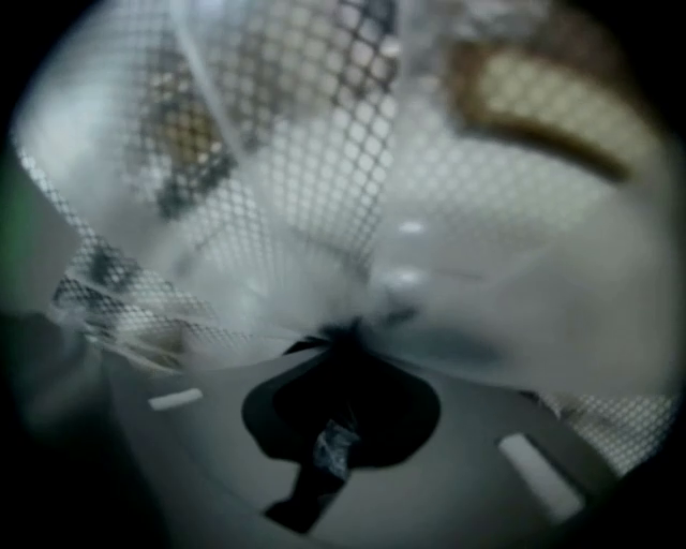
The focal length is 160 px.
[request] From where this photo was taken, how far away is the surface at (x=274, y=380)?
[reply] About 5.0 centimetres from the camera.
